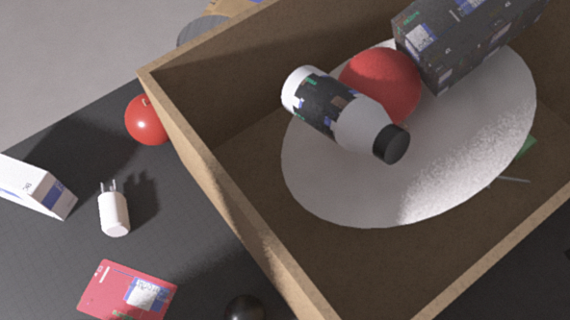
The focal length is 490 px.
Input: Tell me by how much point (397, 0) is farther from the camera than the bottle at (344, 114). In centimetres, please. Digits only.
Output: 19.8
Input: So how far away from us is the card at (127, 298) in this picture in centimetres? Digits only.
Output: 50.4
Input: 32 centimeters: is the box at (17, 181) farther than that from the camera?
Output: yes
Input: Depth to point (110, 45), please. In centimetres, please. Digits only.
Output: 180.0
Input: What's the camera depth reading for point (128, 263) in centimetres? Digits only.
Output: 52.1
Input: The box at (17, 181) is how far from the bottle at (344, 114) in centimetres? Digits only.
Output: 32.8
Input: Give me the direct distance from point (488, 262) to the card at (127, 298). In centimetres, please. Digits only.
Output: 35.2
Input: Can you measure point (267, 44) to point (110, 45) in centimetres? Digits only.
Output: 147.0
